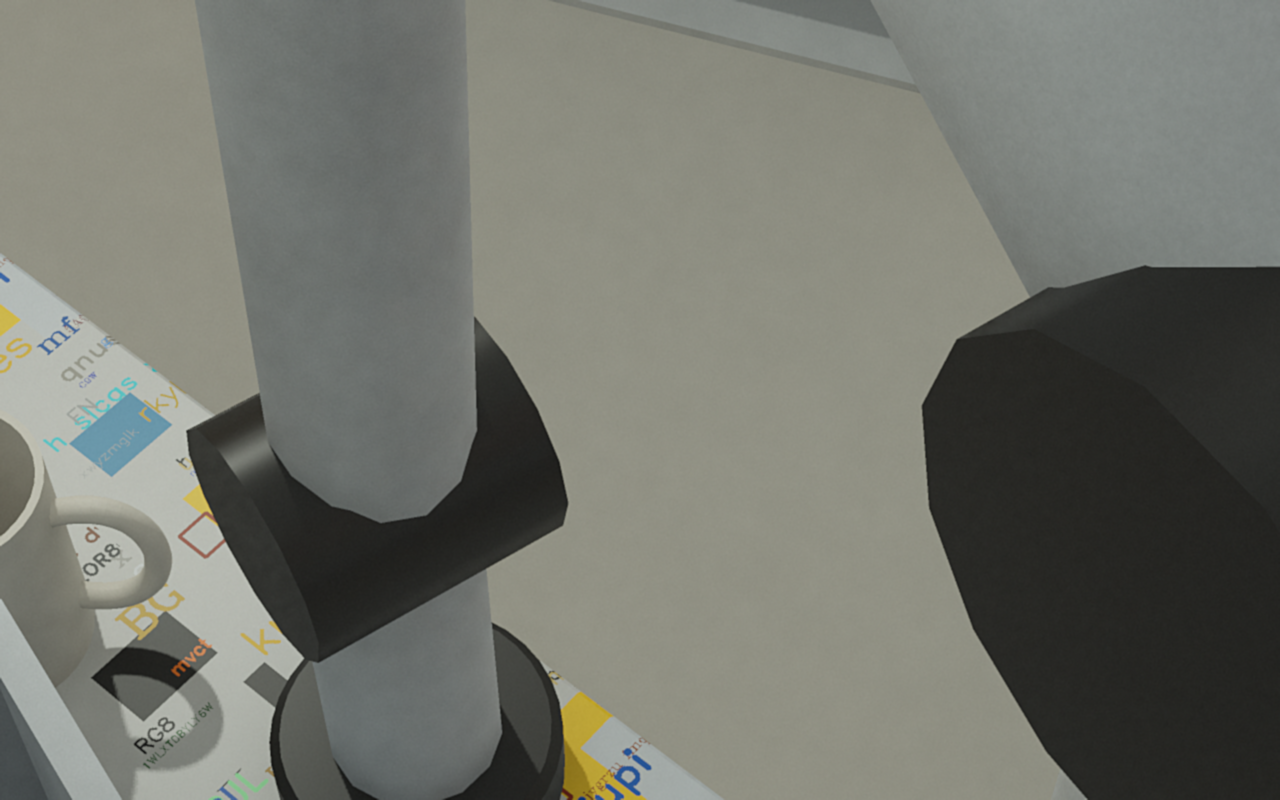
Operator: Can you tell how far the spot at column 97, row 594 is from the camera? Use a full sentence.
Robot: From the look of it, the spot at column 97, row 594 is 35.6 in from the camera.
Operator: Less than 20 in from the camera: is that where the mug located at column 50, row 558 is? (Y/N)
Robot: N
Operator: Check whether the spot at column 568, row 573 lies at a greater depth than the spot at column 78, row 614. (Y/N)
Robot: Y
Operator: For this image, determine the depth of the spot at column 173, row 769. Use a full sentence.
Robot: The spot at column 173, row 769 sits 35.2 in from the camera.
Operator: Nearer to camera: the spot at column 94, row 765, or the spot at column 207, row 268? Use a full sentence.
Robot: Measured from the camera, the closer of the spot at column 94, row 765 and the spot at column 207, row 268 is the spot at column 94, row 765.
